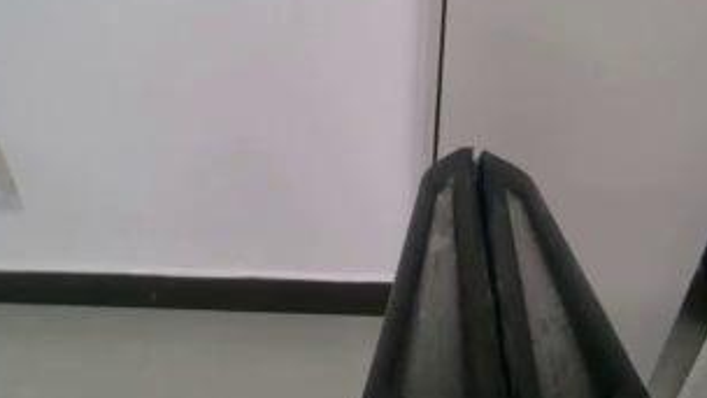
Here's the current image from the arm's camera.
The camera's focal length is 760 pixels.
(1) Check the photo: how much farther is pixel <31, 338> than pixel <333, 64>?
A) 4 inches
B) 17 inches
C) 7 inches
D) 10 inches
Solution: D)
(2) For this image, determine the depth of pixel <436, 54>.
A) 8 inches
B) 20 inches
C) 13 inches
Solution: B)
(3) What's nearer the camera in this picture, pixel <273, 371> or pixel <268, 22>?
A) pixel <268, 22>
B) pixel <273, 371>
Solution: A)
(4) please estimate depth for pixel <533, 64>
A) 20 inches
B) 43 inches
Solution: A)
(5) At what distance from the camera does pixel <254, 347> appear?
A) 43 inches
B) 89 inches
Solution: A)
